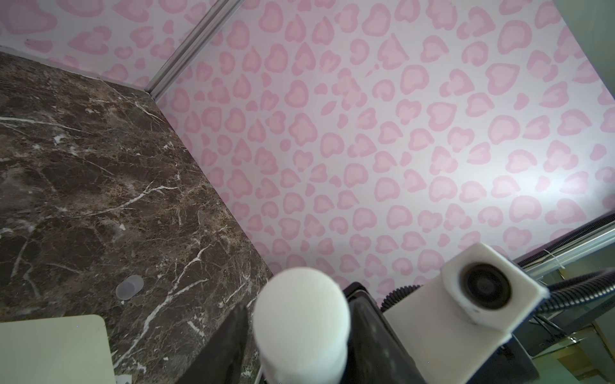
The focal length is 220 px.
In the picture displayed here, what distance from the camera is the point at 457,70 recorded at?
0.551m

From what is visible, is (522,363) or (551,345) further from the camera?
(551,345)

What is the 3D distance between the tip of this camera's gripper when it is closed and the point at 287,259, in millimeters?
646

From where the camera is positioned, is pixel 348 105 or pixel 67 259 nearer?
pixel 67 259

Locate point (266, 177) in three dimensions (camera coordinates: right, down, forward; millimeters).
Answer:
(-105, -41, 685)

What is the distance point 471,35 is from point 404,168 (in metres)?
0.338

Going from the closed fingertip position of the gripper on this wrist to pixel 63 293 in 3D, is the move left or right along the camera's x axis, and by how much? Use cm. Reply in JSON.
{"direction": "left", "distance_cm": 29.3}

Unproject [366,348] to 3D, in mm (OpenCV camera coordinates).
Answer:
(21, 46, 68)

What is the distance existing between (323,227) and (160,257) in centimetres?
43.7

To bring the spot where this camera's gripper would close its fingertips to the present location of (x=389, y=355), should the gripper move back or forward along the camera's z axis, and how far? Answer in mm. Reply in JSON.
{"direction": "back", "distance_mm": 31}

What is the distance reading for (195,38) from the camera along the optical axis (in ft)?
2.018

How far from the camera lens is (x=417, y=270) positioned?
64.9 centimetres

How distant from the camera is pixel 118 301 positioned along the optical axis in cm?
30.9

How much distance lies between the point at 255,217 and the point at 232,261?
190 millimetres

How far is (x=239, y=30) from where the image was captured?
0.619 metres

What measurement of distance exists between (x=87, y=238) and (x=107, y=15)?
44.0 centimetres

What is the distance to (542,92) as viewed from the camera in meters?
0.528

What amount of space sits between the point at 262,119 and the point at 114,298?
1.687 feet

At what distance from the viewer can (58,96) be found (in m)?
0.401

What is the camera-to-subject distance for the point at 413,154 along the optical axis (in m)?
0.601

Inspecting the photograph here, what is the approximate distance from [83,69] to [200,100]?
0.855 feet

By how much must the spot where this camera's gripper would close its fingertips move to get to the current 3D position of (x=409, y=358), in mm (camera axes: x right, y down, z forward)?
(67, 43, 35)

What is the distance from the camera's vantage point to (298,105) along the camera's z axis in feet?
2.069

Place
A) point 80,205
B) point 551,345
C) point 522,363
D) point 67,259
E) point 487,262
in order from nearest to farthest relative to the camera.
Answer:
point 487,262 < point 522,363 < point 67,259 < point 80,205 < point 551,345

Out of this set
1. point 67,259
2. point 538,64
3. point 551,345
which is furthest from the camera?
point 538,64

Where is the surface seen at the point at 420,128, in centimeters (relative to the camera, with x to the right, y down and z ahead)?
(33.1, -16.0, 58.8)

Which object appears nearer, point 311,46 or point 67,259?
point 67,259
